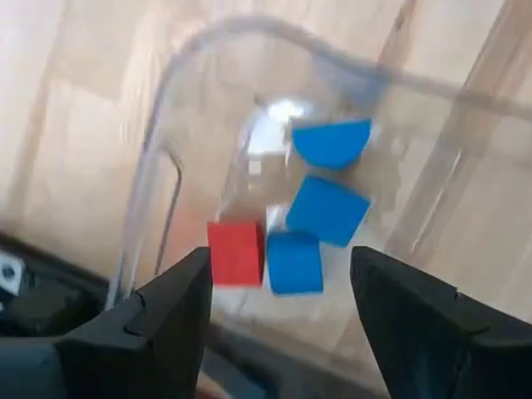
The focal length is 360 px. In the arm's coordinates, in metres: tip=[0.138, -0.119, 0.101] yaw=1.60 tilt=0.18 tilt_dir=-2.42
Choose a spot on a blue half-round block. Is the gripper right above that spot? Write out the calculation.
Blue half-round block: at (328, 144)
Spot straight below the gripper: (283, 196)
Offset right in the image ≈ 0.022 m
Offset up in the image ≈ 0.033 m
Image right, in the arm's axes = (cos(yaw), sin(yaw)) = (cos(1.60), sin(1.60)) = (-0.029, 1.000)
Image up, in the arm's axes = (-sin(yaw), cos(yaw)) = (-1.000, -0.029)
Move = offset right · image right + offset up · image up = 0.022 · (-0.029, 1.000) + 0.033 · (-1.000, -0.029) = (-0.034, 0.021) m
New position = tip + move = (0.138, -0.119) + (-0.034, 0.021) = (0.104, -0.098) m
Distance to move = √((-0.034)² + 0.021²) = 0.040 m
Lined up (within 0.02 m)? 0.040 ≥ 0.02, so no
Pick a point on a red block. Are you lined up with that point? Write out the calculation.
Red block: at (235, 238)
Spot straight below the gripper: (283, 196)
Offset right in the image ≈ -0.026 m
Offset up in the image ≈ -0.019 m
Image right, in the arm's axes = (cos(yaw), sin(yaw)) = (cos(1.60), sin(1.60)) = (-0.029, 1.000)
Image up, in the arm's axes = (-sin(yaw), cos(yaw)) = (-1.000, -0.029)
Move = offset right · image right + offset up · image up = -0.026 · (-0.029, 1.000) + (-0.019) · (-1.000, -0.029) = (0.020, -0.025) m
New position = tip + move = (0.138, -0.119) + (0.020, -0.025) = (0.158, -0.144) m
Distance to move = √(0.020² + (-0.025)²) = 0.032 m
Lined up (within 0.02 m)? 0.032 ≥ 0.02, so no
